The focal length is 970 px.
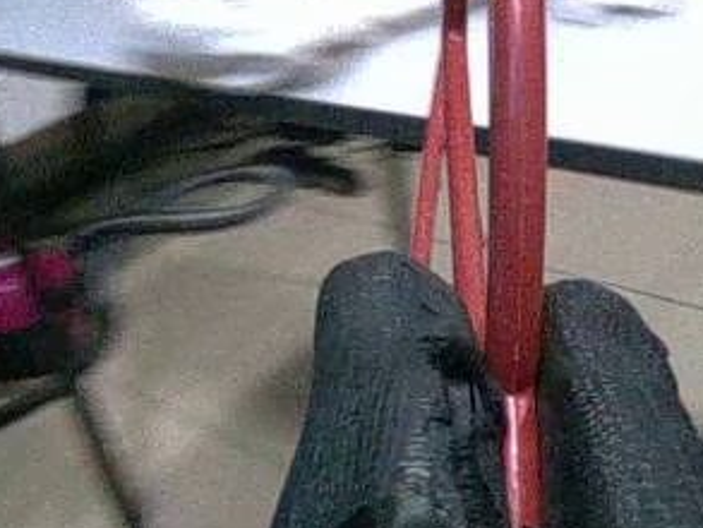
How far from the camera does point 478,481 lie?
64mm

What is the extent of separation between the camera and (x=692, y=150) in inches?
16.25

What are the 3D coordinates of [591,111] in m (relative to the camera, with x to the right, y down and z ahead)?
(0.117, -0.074, 0.465)

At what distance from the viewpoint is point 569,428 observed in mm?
71

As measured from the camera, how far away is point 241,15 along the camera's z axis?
520mm

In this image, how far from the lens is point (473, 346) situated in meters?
0.077

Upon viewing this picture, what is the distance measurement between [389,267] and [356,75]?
465mm

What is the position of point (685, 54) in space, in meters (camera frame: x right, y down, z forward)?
(0.177, -0.111, 0.502)

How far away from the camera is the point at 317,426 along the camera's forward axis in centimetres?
7.0

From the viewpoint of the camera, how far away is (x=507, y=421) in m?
0.078

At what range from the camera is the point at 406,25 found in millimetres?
566

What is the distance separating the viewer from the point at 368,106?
0.515 meters

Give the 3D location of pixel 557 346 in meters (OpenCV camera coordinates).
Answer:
(0.017, 0.007, 0.079)
